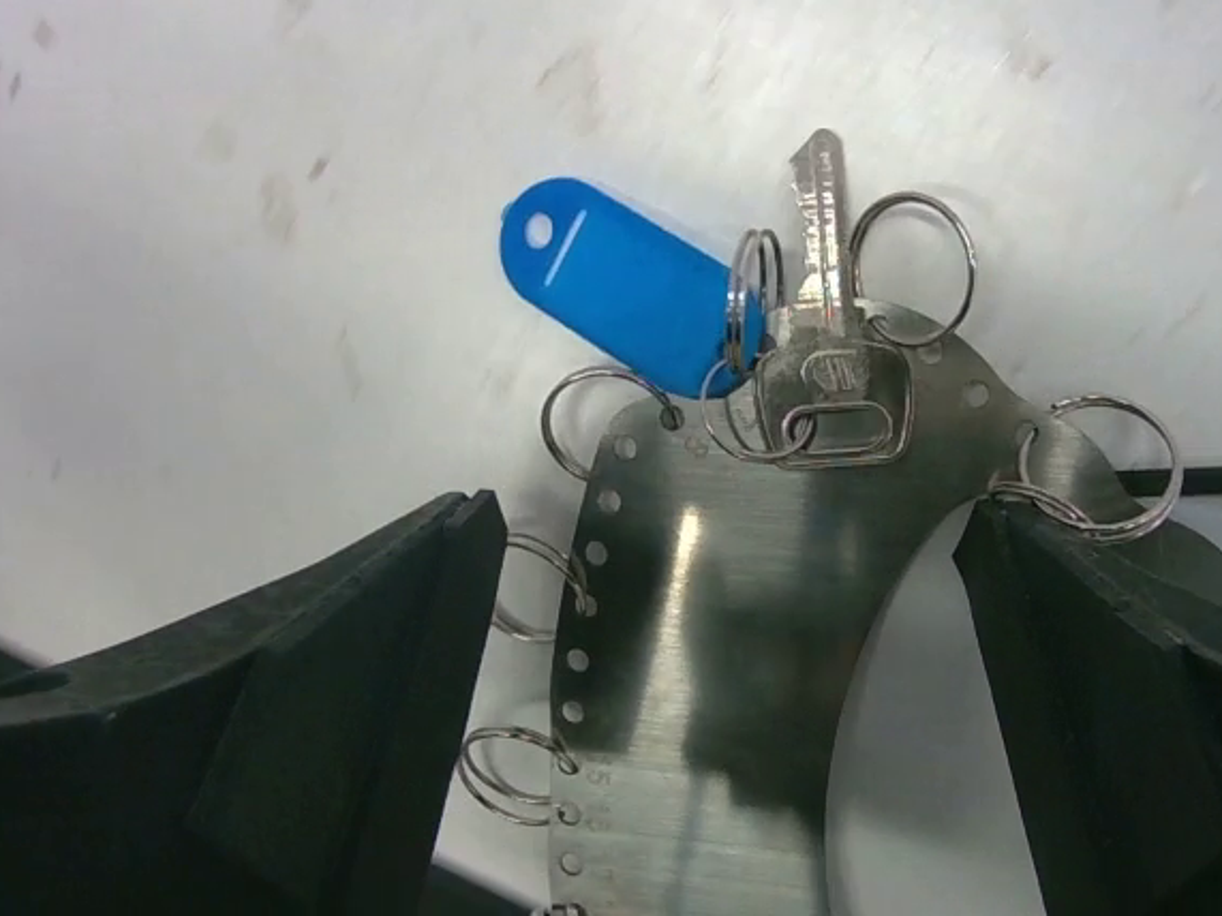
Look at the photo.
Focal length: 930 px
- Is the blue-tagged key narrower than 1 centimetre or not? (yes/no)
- no
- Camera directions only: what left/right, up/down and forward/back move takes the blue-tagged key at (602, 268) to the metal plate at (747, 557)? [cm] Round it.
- 2 centimetres to the right / 5 centimetres down / 0 centimetres forward
